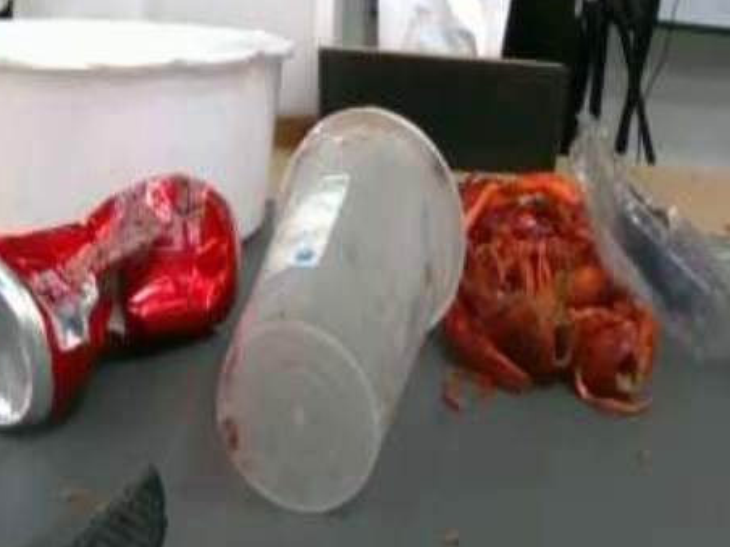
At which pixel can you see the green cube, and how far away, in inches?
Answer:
Not in view.
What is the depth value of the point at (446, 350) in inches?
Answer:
15.7
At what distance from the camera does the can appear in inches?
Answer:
12.5
